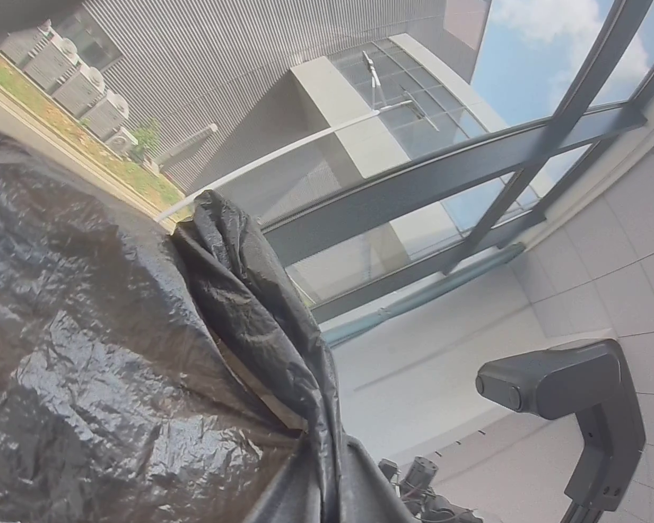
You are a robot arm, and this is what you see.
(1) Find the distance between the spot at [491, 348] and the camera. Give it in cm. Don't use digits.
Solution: three hundred seven centimetres
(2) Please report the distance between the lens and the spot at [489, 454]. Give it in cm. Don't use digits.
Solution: two hundred fifty-eight centimetres
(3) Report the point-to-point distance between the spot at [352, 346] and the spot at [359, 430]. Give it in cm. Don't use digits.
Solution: one hundred six centimetres
